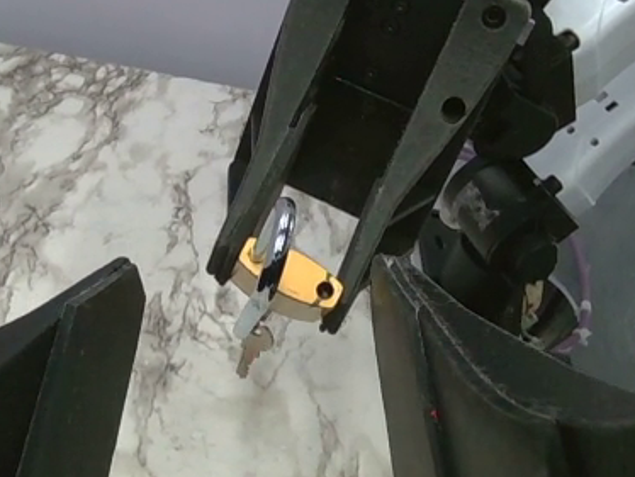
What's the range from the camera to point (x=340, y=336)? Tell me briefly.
Point (x=340, y=336) has a depth from the camera of 52.5 cm.
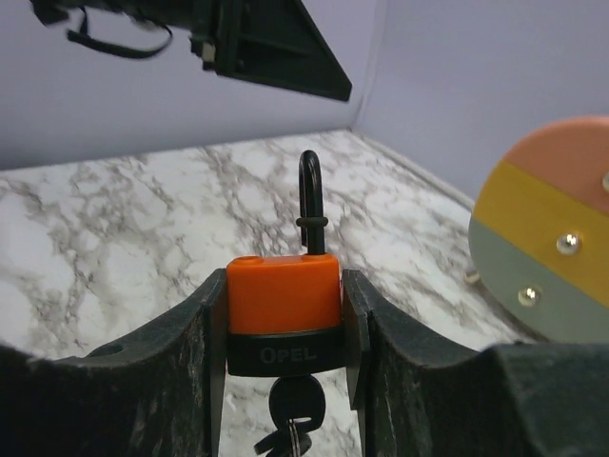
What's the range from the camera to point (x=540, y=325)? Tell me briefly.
Point (x=540, y=325) has a depth from the camera of 42.5 cm.
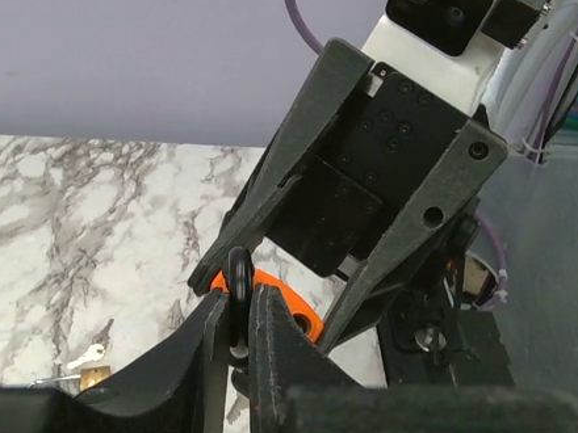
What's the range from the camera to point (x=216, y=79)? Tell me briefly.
Point (x=216, y=79) has a depth from the camera of 73.8 cm.
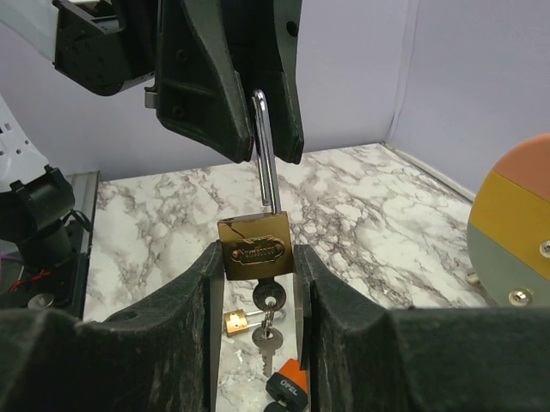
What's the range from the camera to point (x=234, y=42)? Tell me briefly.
Point (x=234, y=42) has a depth from the camera of 19.4 cm.
